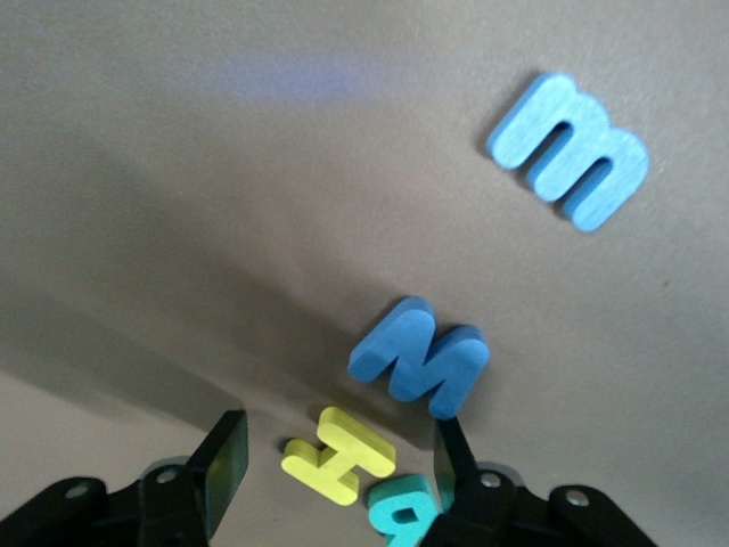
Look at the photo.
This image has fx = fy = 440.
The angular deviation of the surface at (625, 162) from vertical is 90°.
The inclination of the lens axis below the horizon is 66°.
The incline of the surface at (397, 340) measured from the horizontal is 2°.
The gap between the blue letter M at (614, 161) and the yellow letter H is 9 centimetres.
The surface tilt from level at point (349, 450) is 0°.
